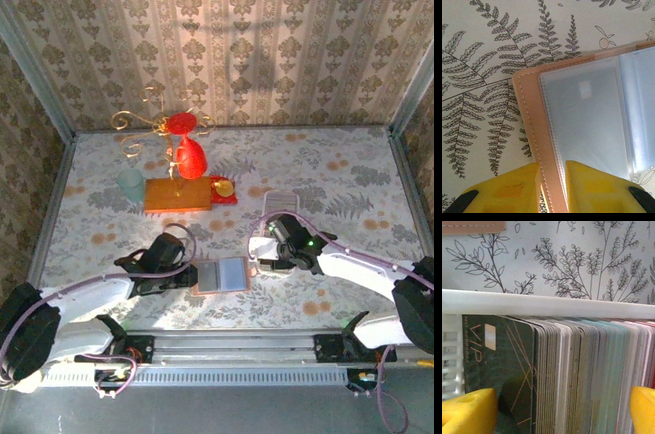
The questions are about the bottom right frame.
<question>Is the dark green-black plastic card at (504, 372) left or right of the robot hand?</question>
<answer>left</answer>
